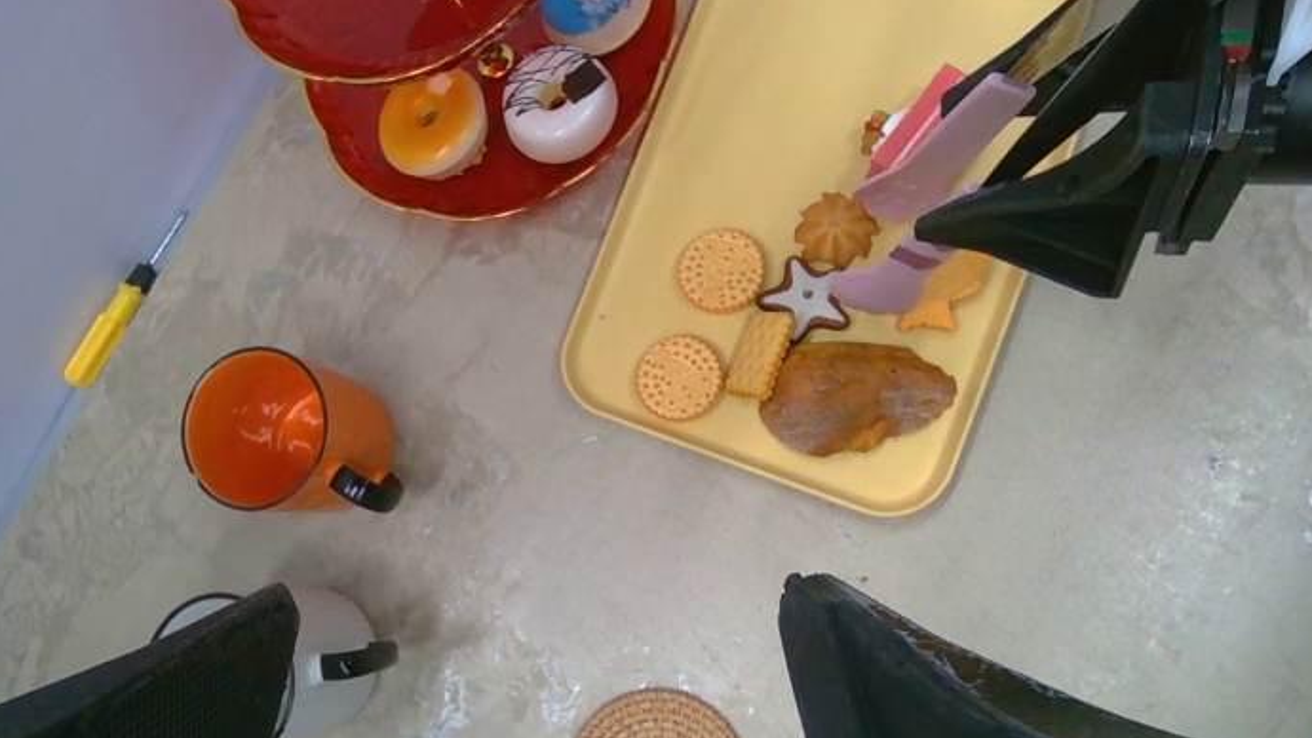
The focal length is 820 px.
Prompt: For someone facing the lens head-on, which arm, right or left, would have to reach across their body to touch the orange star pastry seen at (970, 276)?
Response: Right.

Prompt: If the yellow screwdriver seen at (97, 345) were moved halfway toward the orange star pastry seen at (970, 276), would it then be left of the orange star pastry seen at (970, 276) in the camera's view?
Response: Yes.

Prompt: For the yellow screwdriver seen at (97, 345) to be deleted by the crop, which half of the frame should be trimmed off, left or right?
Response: Left.

